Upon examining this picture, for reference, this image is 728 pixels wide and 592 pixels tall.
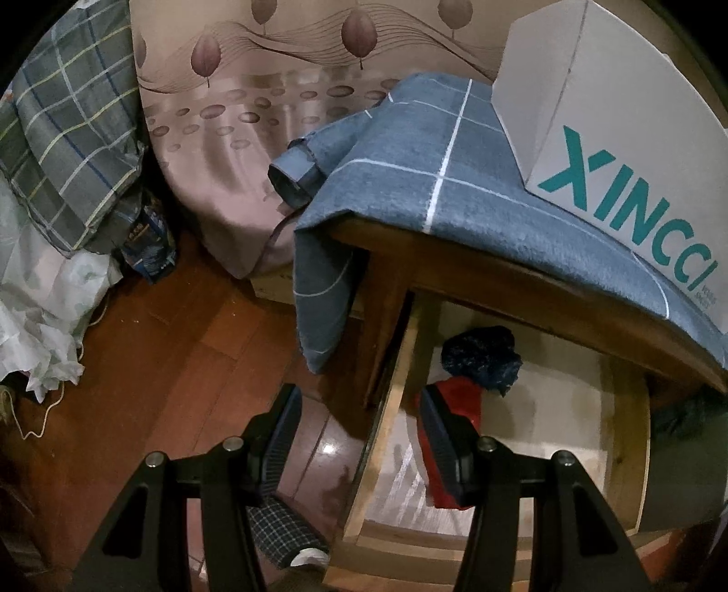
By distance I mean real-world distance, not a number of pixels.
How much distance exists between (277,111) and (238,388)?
53.7 centimetres

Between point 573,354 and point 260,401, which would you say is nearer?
point 573,354

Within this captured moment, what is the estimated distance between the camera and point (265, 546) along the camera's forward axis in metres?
0.329

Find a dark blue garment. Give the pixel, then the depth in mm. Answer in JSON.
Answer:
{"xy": [482, 358], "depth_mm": 270}

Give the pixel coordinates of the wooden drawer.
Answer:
(626, 437)

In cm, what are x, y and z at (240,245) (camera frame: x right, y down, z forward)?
(-23.3, -13.3, 49.5)

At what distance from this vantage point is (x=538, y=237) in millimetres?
87

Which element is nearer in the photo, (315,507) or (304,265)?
(304,265)

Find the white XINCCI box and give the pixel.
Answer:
(628,150)

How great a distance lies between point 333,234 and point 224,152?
0.459 meters

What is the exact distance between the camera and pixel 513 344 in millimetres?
289

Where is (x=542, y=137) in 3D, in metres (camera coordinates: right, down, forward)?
(0.087, -0.085, 0.093)

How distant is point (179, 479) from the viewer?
0.201 ft

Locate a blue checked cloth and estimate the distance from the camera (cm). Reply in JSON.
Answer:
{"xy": [423, 182], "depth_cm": 10.2}

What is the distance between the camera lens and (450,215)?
0.296 feet

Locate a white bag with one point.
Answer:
(41, 318)

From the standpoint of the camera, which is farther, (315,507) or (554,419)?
(315,507)

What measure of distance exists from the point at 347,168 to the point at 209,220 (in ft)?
1.595

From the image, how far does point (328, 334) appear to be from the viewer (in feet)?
0.865

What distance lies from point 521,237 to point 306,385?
0.531m

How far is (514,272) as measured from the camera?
0.105 meters

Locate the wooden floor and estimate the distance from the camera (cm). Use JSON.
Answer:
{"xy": [182, 341], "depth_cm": 58.5}

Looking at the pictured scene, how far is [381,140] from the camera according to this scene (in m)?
0.127
